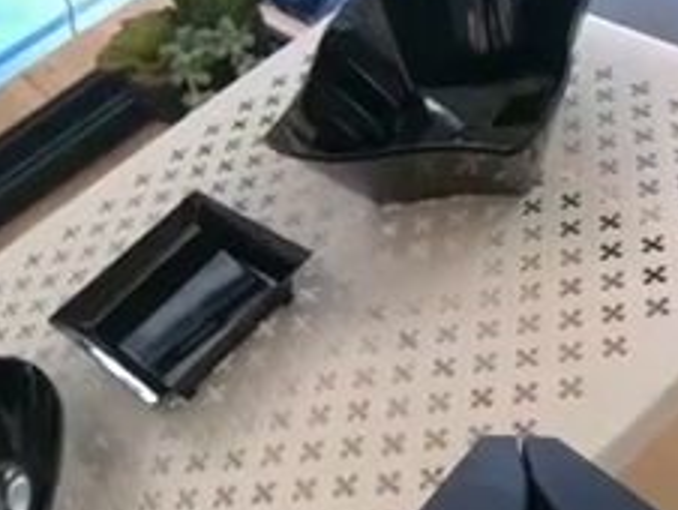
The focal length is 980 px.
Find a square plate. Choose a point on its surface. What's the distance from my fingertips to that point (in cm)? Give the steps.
Where the fingertips would meet: pixel (531, 472), depth ≈ 10.9 cm
Square plate: pixel (169, 307), depth ≈ 29.9 cm
Ahead = object depth − fingertip depth = 29.9 − 10.9 = 19.0 cm
Right of the fingertips ≈ -9.3 cm
Down from the fingertips ≈ -1.8 cm
Straight-line distance = √(ahead² + right² + down²) = √(19.0² + (-9.3)² + (-1.8)²) = 21.2 cm
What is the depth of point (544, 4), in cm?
30.6
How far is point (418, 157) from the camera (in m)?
0.28
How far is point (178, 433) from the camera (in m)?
0.27
